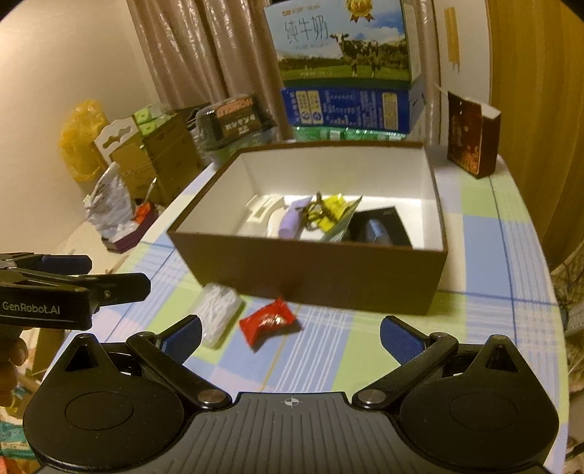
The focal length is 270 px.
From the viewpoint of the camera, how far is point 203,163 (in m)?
1.443

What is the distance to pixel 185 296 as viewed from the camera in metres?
0.411

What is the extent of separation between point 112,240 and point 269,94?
118.6cm

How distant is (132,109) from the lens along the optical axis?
1.484m

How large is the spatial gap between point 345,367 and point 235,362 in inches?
5.27

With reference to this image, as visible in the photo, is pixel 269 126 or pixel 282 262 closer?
pixel 282 262

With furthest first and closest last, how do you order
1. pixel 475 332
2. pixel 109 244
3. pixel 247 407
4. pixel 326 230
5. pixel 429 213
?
pixel 109 244 > pixel 326 230 > pixel 429 213 > pixel 475 332 > pixel 247 407

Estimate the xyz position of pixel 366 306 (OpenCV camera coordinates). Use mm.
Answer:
(93, 70, 320)

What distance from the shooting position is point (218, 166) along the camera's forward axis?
658 mm

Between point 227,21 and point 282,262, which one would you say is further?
point 227,21

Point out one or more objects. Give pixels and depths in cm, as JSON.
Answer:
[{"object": "brown box", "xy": [310, 277], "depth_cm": 31.0}, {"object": "red candy", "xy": [268, 323], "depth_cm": 31.7}]

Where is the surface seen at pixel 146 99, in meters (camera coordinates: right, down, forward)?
(-1.054, -1.098, 1.555)

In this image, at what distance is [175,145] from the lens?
1.236 meters

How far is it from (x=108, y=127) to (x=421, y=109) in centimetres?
152.8

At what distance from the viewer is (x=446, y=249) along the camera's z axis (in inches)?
8.82

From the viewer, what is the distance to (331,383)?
272mm

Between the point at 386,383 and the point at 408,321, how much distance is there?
0.910ft

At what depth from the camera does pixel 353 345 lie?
0.987 feet
